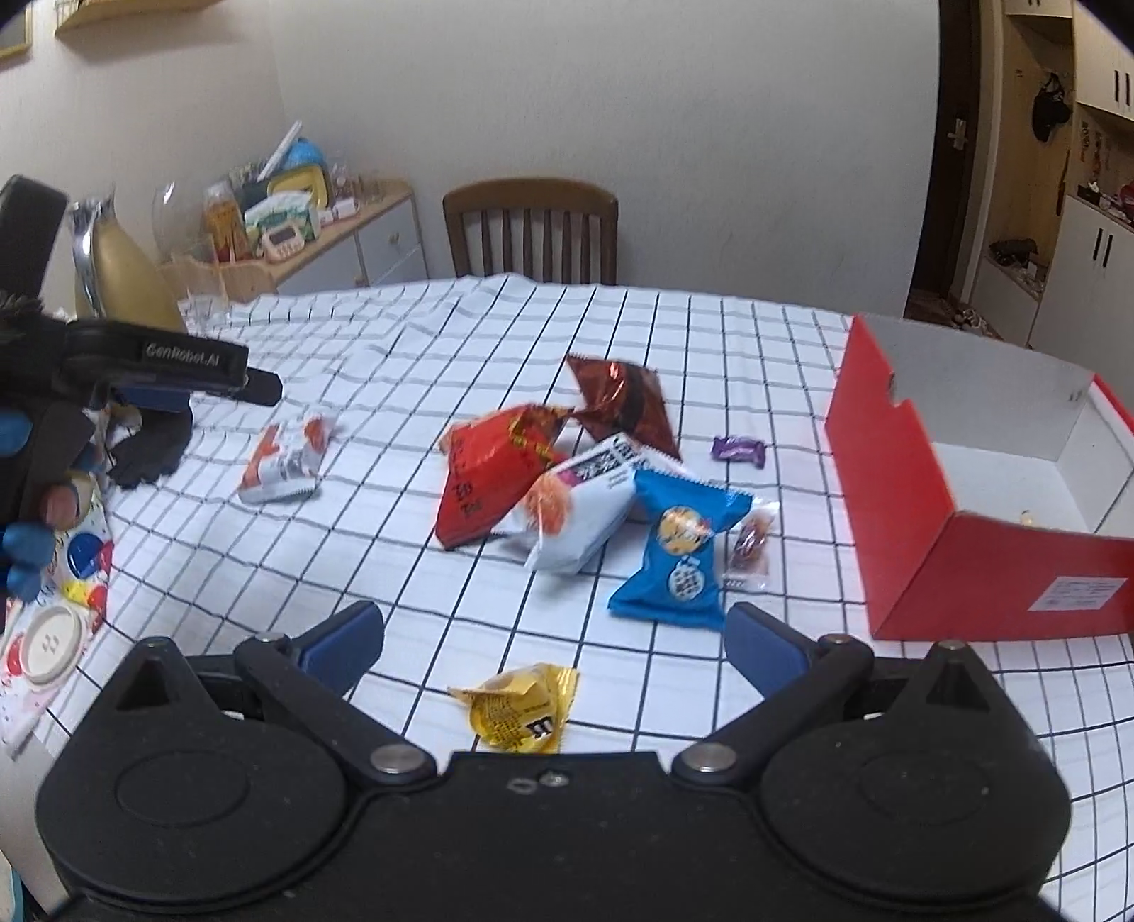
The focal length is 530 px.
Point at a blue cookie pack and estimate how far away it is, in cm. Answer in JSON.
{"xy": [675, 587], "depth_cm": 26.2}
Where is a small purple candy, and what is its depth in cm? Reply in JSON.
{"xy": [726, 446], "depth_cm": 36.9}
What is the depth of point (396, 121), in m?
0.984
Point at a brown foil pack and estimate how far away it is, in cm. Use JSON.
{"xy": [624, 398], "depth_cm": 35.1}
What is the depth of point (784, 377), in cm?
43.9
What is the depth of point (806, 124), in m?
0.847
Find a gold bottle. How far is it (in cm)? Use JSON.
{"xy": [132, 299], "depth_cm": 40.5}
